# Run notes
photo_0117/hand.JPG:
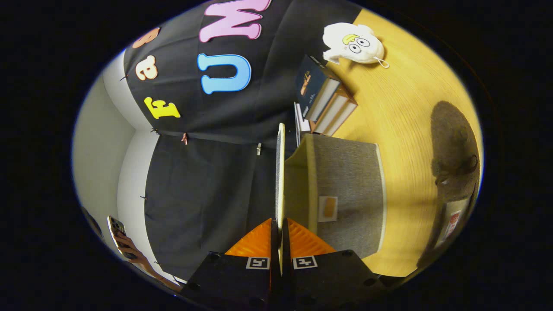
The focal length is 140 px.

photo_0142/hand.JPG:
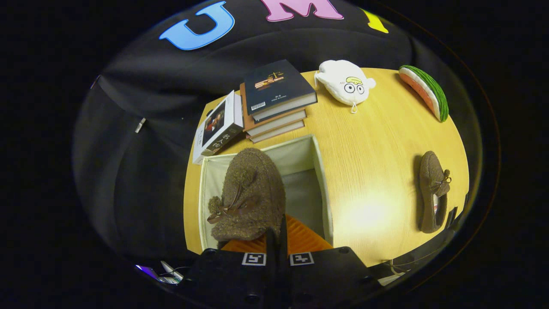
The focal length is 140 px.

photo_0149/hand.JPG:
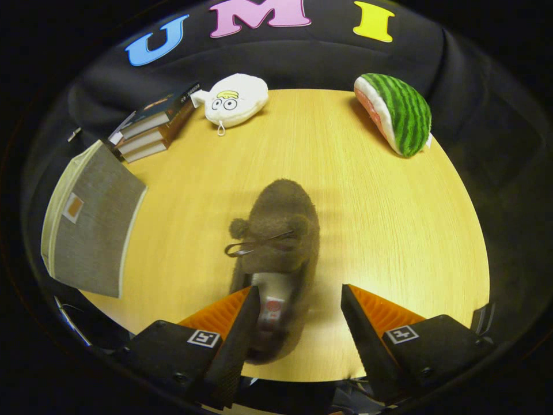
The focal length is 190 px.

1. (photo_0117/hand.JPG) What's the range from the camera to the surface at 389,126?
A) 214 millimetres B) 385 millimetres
A
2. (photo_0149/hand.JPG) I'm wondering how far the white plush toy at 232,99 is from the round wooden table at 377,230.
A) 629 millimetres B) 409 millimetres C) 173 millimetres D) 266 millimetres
B
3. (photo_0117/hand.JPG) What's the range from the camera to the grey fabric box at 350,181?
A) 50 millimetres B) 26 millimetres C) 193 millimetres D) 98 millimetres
C
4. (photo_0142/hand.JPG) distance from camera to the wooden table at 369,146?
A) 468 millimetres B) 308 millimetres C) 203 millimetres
B
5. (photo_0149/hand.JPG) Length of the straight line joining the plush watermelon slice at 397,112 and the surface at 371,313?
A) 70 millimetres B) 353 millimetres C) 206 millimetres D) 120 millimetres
B
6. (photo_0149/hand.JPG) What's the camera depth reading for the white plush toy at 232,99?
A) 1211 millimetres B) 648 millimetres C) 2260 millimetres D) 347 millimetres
D
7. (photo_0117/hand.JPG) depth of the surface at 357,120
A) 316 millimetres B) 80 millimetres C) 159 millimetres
A
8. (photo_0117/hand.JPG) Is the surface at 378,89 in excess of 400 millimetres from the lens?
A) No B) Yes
A
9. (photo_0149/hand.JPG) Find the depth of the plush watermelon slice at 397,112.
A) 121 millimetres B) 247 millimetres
B
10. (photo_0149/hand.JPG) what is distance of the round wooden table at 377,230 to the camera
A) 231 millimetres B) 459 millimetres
A
